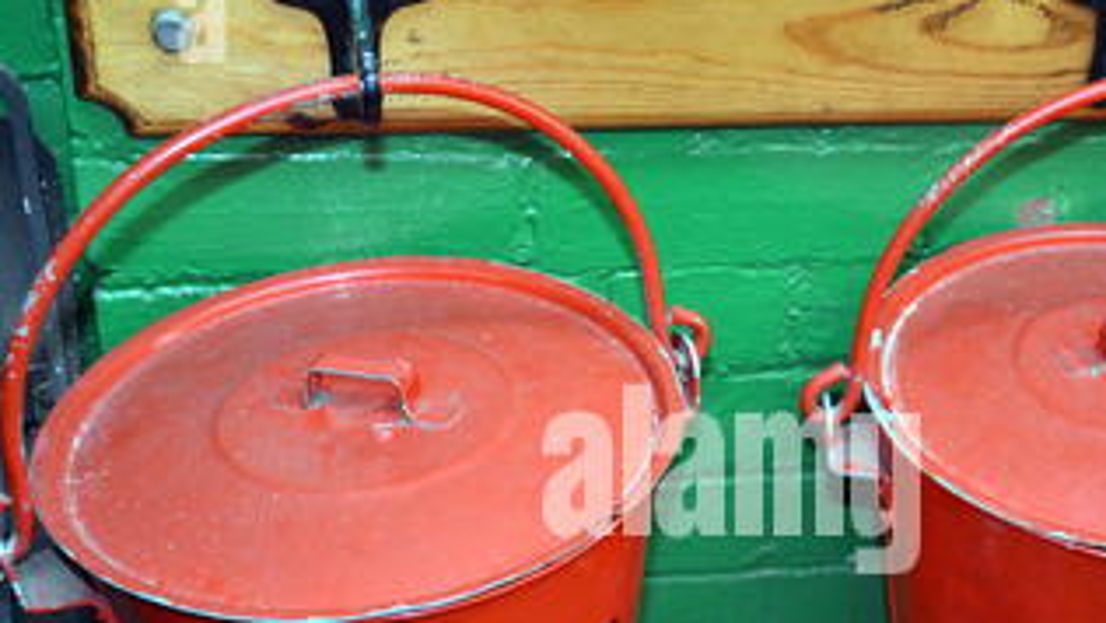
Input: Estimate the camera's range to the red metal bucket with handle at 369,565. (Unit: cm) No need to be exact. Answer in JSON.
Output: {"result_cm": 92}
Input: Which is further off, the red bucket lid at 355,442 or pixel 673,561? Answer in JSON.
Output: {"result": "pixel 673,561"}
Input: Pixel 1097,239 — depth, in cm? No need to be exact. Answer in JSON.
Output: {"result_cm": 114}
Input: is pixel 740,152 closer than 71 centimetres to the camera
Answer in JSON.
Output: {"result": false}
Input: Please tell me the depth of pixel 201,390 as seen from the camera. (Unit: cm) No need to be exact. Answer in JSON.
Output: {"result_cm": 100}
